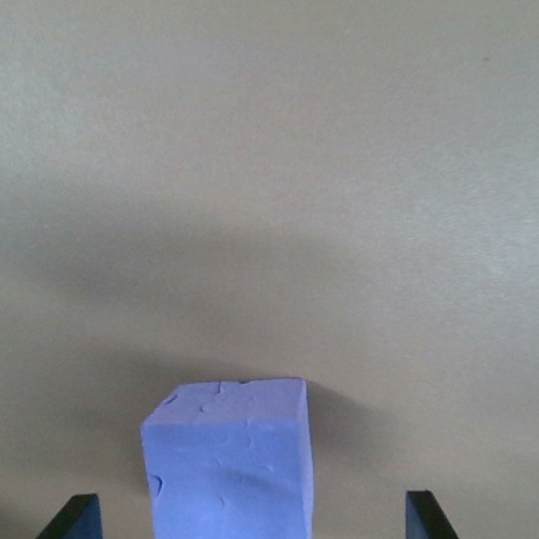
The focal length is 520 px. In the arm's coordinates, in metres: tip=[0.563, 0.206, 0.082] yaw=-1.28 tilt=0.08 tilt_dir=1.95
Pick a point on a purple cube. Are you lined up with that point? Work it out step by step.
Purple cube: pixel (228, 456)
Where the gripper would land: (264, 466)
Error right in the image ≈ -0.012 m
Error up in the image ≈ 0.004 m
Image right, in the arm's axes = (cos(yaw), sin(yaw)) = (cos(-1.28), sin(-1.28)) = (0.287, -0.958)
Image up, in the arm's axes = (-sin(yaw), cos(yaw)) = (0.958, 0.287)
Move = error right × image right + error up × image up = -0.012 × (0.287, -0.958) + 0.004 × (0.958, 0.287) = (0.000, 0.013) m
New position = tip + move = (0.563, 0.206) + (0.000, 0.013) = (0.563, 0.219) m
Distance to move = √(0.000² + 0.013²) = 0.013 m
Lined up (within 0.02 m)? 0.013 < 0.02, so yes
